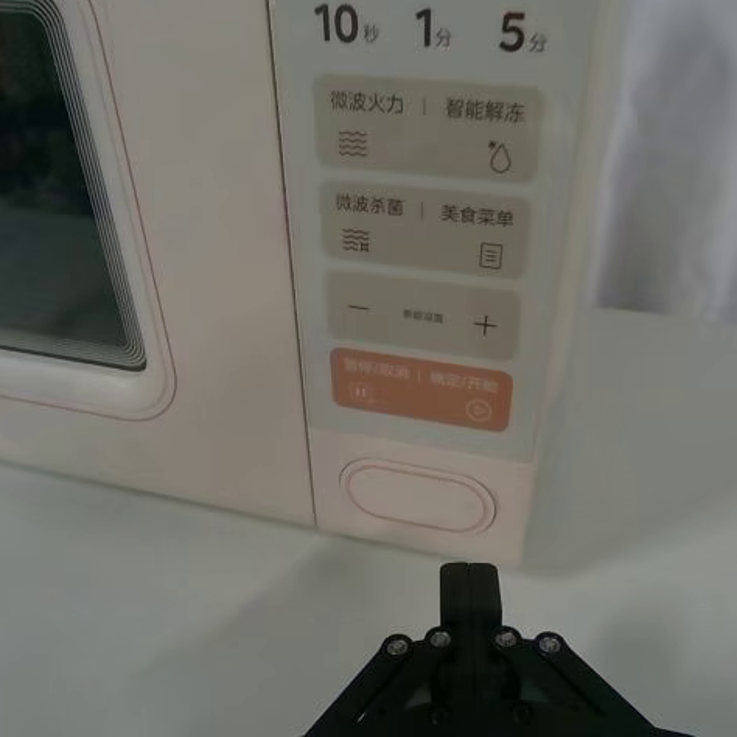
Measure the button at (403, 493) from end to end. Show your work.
Real size: about 5.7 cm
Opposite edges: (341, 481), (495, 512)
Apparent size = sqrt((495 - 341)^2 + (512 - 481)^2) = 157 px
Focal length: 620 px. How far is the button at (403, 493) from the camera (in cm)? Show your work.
Distance from the camera = focal length * real size / apparent size = 620 * 5.7 / 157 = 22.5 cm
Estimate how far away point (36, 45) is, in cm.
16.8
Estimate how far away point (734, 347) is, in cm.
41.5
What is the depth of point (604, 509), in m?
0.281
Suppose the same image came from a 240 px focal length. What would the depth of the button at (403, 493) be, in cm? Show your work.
Distance from the camera = focal length * real size / apparent size = 240 * 5.7 / 157 = 8.7 cm
